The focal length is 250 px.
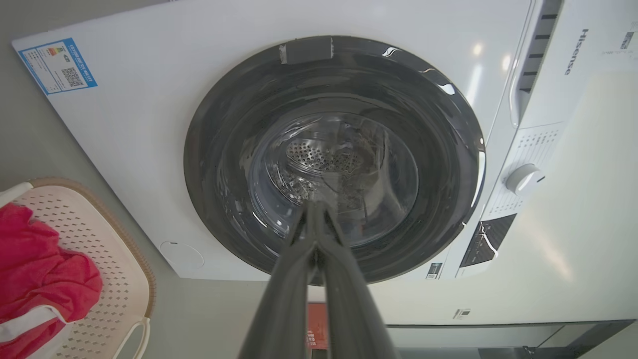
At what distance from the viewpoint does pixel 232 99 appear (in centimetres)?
31.7

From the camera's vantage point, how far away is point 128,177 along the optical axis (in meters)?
0.453

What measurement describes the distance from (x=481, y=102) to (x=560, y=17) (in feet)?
0.382

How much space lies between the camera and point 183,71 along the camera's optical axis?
32.6cm

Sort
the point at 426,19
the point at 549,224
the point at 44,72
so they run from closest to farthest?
the point at 426,19 → the point at 44,72 → the point at 549,224

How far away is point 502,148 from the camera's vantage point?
35.6 centimetres

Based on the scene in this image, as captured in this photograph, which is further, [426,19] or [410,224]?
[410,224]

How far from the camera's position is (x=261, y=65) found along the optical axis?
0.940 ft

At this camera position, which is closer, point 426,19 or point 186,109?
point 426,19

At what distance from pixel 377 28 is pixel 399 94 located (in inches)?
3.21

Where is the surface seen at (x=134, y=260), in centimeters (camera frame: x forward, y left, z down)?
(41.4, 31.5, 15.2)

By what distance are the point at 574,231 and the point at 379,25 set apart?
69.1 centimetres

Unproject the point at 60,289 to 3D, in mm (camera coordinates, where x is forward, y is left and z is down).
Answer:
(325, 360, 166)

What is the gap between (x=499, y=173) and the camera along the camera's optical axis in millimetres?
388

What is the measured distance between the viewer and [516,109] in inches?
12.59

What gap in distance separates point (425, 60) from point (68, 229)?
0.579m

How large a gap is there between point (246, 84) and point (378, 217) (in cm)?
33.8

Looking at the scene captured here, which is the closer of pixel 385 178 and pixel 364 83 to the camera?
pixel 364 83

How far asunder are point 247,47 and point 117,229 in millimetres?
344

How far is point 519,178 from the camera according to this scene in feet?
1.250

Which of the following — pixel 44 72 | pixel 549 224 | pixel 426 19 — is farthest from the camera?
pixel 549 224

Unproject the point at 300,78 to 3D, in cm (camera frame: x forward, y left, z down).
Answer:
(29.4, 1.9, -11.4)

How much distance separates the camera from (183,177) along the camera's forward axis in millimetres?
435
